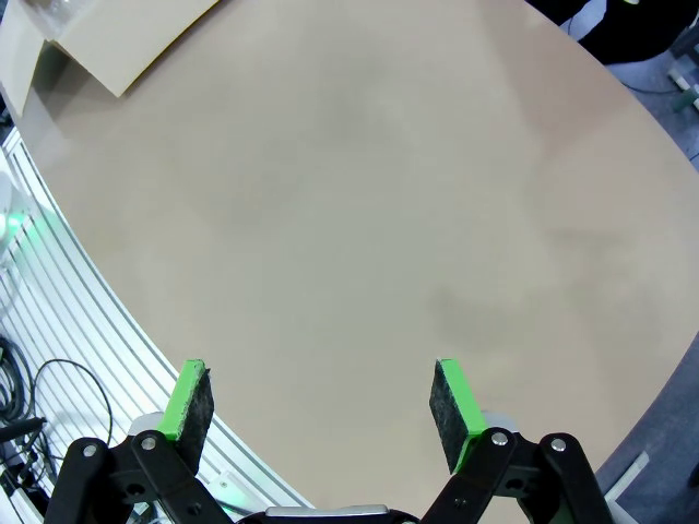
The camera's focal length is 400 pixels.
Q1. Estimate depth: the surface at (30, 106). I need it in mm.
A1. Estimated at 430 millimetres.

Q2. I need to know: is the surface at (422, 38) over 920 millimetres from the camera? Answer yes or no.
A2. No

Q3. What's the camera depth reading for the surface at (340, 391)? I need it in mm.
A3. Maybe 369 millimetres.

Q4. At what distance from the camera does the surface at (386, 342) appear? I need it in mm.
A4. 368 millimetres, roughly.

Q5. Taking 870 millimetres as the threshold, is the surface at (466, 30) beyond it from the camera? Answer yes or no.
A5. No

Q6. Is the surface at (437, 194) out past 180 millimetres from the camera? Answer yes or no.
A6. Yes

